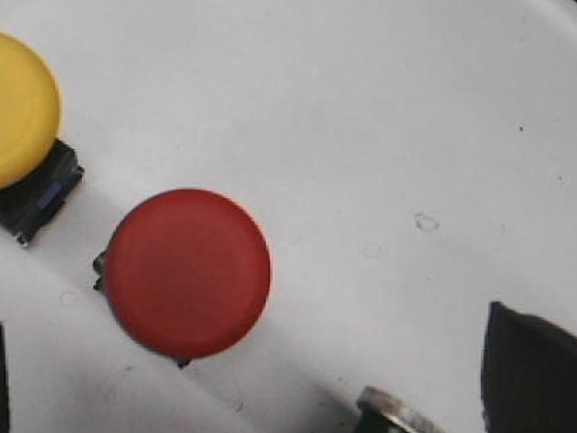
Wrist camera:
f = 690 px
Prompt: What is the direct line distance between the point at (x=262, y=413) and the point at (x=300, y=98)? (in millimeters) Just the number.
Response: 112

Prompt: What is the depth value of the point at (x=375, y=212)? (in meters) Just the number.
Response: 0.252

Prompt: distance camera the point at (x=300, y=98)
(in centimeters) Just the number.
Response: 25.4

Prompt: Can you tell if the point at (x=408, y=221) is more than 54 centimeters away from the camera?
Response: no

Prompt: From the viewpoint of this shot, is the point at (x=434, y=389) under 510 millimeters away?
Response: yes

